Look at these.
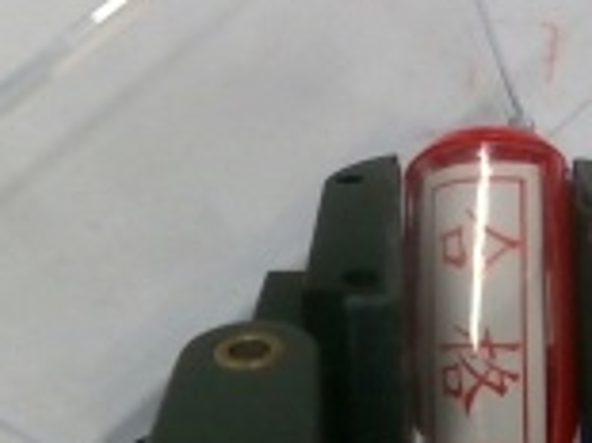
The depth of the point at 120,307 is 9.1 inches.
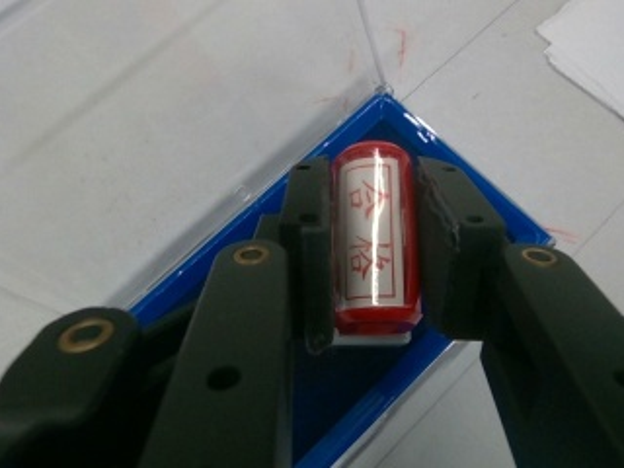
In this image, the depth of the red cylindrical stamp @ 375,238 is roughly 4.0 inches.
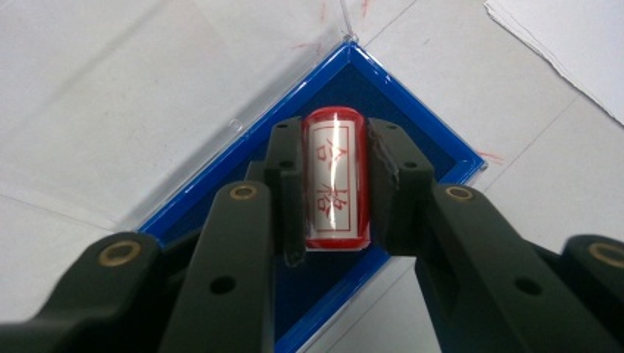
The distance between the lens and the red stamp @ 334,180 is 4.0 inches.
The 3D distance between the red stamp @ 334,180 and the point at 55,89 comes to 6.5 inches.
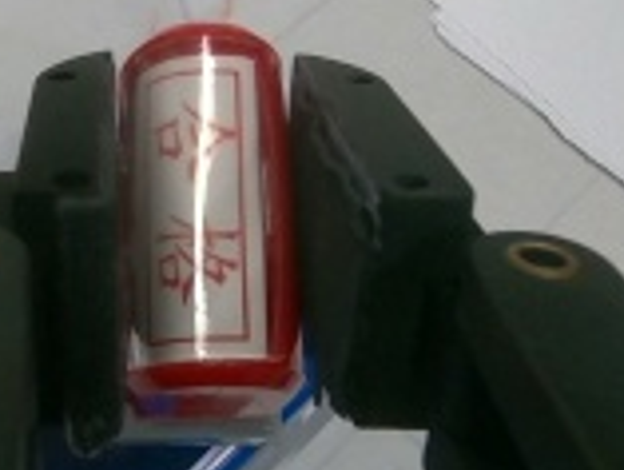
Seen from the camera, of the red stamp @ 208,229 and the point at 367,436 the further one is the point at 367,436.
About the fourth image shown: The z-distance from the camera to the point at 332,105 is 4.0 inches.
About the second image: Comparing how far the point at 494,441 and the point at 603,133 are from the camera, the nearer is the point at 494,441.
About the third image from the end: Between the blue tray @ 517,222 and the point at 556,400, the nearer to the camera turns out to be the point at 556,400.
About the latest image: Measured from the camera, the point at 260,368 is 4.0 inches away.
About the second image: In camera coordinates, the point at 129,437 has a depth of 2.5 inches.
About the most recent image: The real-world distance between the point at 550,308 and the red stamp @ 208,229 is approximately 1.6 inches.
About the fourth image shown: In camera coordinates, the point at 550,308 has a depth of 3.0 inches.
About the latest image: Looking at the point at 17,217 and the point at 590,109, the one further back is the point at 590,109.
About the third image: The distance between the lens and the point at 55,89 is 6.6 inches.
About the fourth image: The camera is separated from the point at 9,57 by 9.5 inches.
